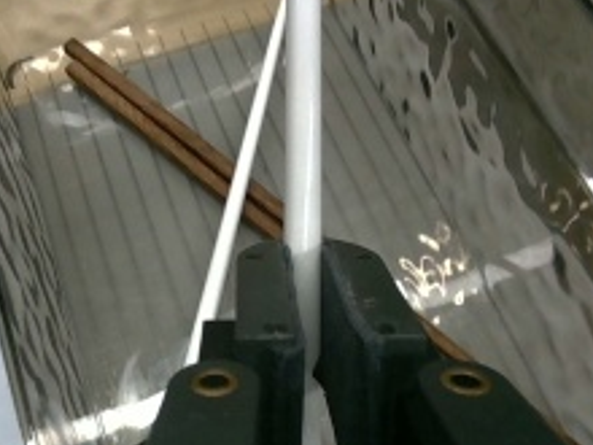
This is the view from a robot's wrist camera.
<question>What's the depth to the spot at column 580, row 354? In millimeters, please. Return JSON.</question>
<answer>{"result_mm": 184}</answer>
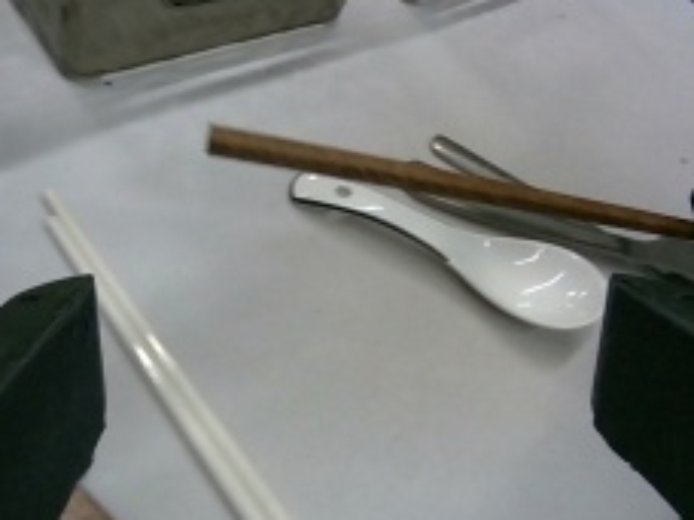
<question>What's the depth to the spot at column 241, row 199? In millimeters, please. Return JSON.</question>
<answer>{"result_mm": 255}</answer>
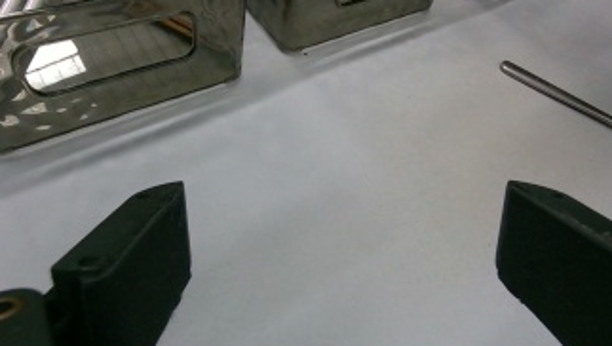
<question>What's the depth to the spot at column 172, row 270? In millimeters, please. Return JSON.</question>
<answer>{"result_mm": 86}</answer>
